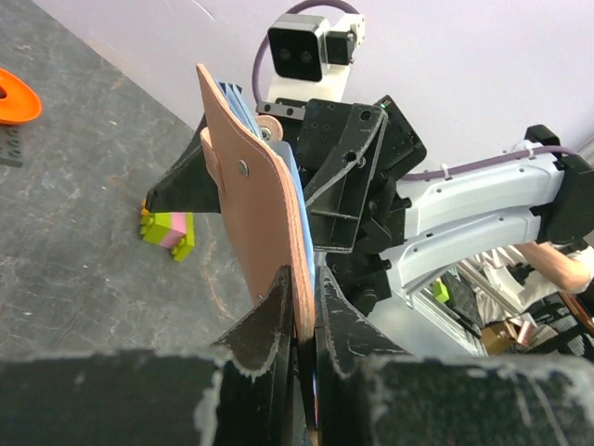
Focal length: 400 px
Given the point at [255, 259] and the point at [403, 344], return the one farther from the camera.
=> The point at [403, 344]
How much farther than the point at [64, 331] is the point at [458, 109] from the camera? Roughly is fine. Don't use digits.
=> Three hundred fifty-one millimetres
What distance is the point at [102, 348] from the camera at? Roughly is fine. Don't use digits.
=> Three hundred fifty-two millimetres
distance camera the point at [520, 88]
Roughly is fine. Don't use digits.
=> Six hundred sixty-five millimetres
